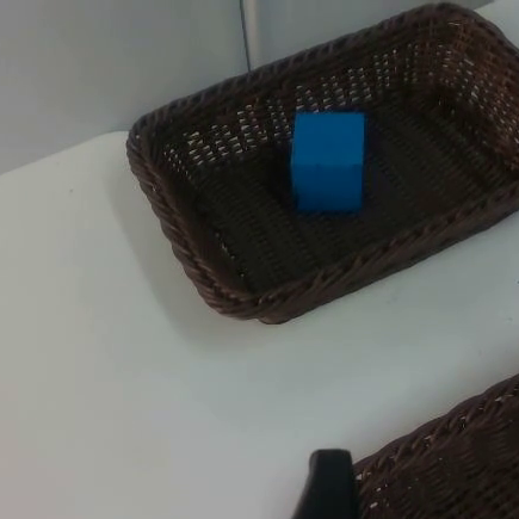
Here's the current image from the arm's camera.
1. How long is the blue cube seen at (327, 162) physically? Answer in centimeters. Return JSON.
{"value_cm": 6.9}
